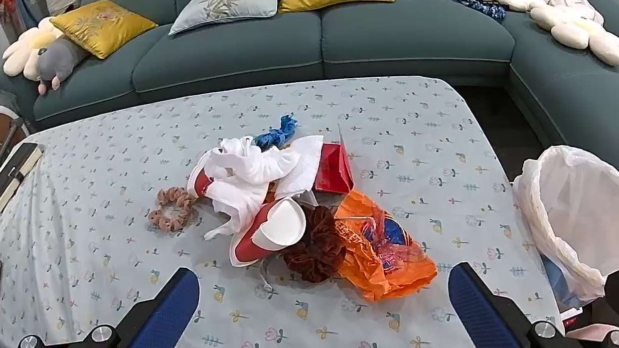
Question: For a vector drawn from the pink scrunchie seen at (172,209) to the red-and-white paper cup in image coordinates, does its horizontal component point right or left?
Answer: right

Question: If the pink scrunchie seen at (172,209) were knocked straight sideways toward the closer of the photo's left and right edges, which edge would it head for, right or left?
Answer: left

